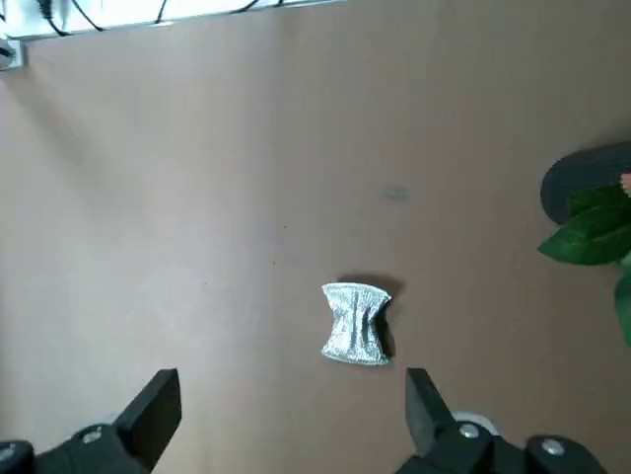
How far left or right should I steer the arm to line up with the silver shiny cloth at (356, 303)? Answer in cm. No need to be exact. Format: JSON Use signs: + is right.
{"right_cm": 6}
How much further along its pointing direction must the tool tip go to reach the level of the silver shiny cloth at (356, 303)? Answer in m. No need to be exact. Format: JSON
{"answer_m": 0.36}
